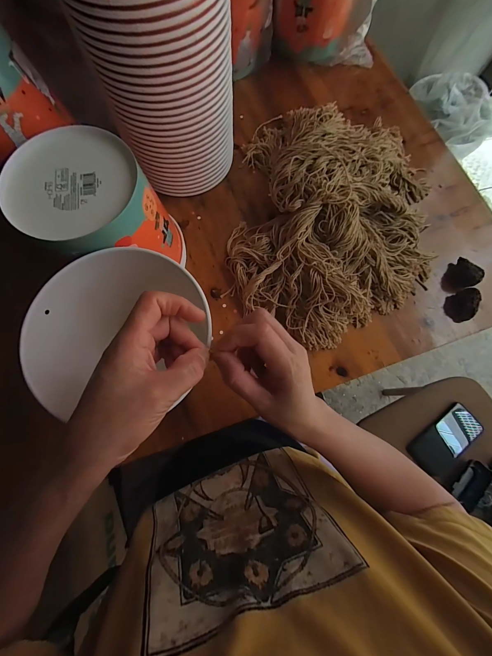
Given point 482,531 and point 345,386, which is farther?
point 345,386

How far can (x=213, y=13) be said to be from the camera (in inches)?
10.76

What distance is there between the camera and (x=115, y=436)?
161 mm

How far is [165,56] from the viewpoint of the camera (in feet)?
0.938

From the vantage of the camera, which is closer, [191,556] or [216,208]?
[191,556]

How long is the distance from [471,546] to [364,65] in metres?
0.713

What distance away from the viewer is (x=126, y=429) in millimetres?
163

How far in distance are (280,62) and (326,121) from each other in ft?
0.718

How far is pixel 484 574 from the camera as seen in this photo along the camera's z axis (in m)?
0.209

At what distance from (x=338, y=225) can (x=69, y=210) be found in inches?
12.08

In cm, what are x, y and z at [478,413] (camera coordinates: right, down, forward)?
(55.0, 20.3, 64.3)

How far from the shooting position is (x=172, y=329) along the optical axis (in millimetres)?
212

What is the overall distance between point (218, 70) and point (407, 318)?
40.6cm

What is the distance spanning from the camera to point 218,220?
0.410m

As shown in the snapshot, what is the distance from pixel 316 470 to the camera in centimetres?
31.2

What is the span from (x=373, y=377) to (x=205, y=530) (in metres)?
0.947

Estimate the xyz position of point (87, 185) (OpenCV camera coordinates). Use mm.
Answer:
(-155, -139, 257)

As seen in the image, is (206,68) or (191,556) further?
(206,68)

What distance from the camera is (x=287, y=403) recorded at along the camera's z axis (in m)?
0.218

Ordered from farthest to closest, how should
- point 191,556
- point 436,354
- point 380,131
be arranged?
point 436,354
point 380,131
point 191,556

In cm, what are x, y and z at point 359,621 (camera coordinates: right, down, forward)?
(7.4, 19.2, 17.9)

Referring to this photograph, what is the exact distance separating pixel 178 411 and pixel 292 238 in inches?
10.67

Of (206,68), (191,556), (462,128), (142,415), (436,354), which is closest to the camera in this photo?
(142,415)
